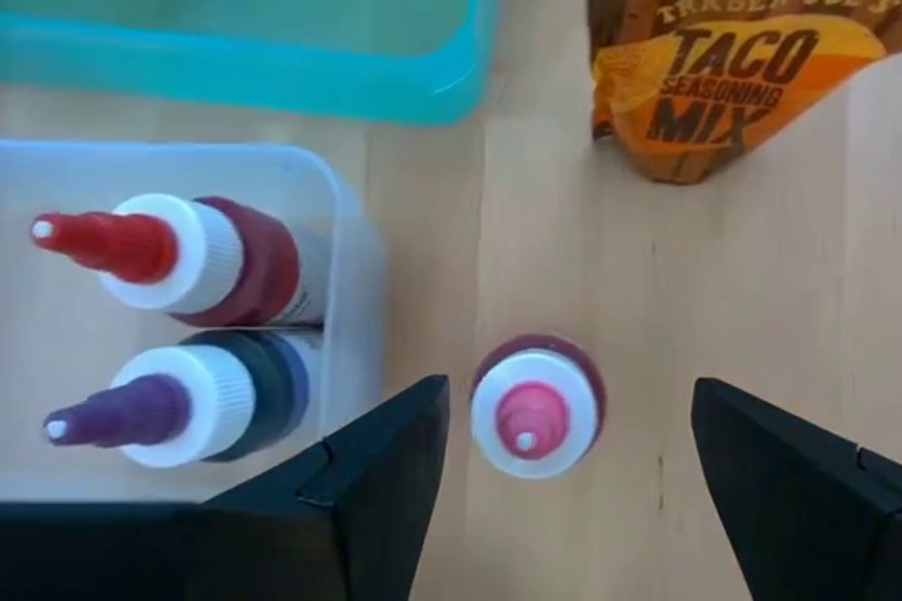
Q: How far in the gripper's pointing direction does the orange taco seasoning packet lie beyond the fingertips (m)? Just the number.
A: 0.055
Q: Estimate the distance from the fingertips to the red-capped bottle located at (164, 251). [m] Just the number.
A: 0.094
Q: what in-plane offset gets the end effector aligned with the orange taco seasoning packet in the wrist cam view
[m] Just the number. Count right and down as positive.
A: (0.045, -0.064)
Q: In the end effector frame, what up/down move lines me up with the purple-capped bottle located at (171, 403) (m)? Just the number. Positive means down.
A: 0.004
Q: Please state the horizontal and vertical adjustment that aligns the gripper's axis with the small pink-capped bottle located at (537, 406). [m] Just the number. Positive means right and down.
A: (-0.007, 0.002)
Q: What's the lateral misalignment of the purple-capped bottle located at (171, 403) relative to the jaws (m)? Just the number. Use signs: + is right.
A: -0.085
